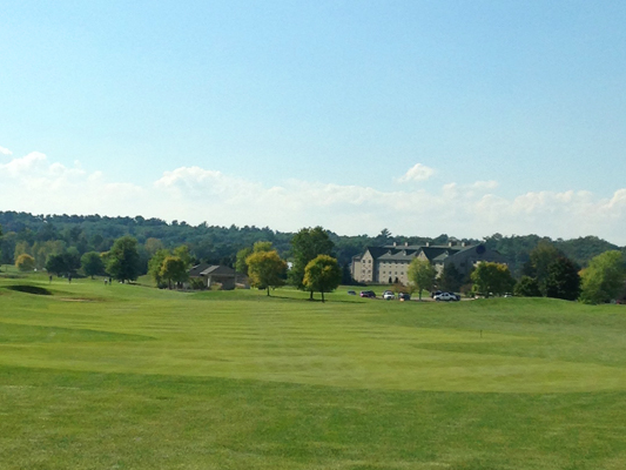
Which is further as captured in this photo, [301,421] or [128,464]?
[301,421]

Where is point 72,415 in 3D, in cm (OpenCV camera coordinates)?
(-543, 407, 2018)

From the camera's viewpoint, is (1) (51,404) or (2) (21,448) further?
(1) (51,404)

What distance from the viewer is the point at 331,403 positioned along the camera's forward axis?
24.9 metres

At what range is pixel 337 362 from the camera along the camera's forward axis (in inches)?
1520

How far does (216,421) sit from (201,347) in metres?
24.5

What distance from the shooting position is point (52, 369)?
3099 centimetres

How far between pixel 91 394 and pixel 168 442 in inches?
297

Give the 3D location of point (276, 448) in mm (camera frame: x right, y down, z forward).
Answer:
(-701, 4149, 17241)

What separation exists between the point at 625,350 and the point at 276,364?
23.1 metres

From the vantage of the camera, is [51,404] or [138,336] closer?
[51,404]

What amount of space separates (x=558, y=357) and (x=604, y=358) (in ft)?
7.66

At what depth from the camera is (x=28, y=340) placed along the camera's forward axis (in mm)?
46988

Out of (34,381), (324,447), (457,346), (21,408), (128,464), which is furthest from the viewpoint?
(457,346)

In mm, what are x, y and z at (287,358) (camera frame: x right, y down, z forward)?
(-1137, 5534, 39538)

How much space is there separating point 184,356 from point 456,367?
38.8ft

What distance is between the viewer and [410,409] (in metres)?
24.5

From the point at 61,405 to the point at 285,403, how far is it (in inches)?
237

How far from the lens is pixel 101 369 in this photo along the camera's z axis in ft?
106

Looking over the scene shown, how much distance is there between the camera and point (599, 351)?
48.4m

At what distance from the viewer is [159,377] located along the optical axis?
29835mm

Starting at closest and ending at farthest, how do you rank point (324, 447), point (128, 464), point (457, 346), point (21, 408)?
point (128, 464), point (324, 447), point (21, 408), point (457, 346)

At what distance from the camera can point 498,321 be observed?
76144mm
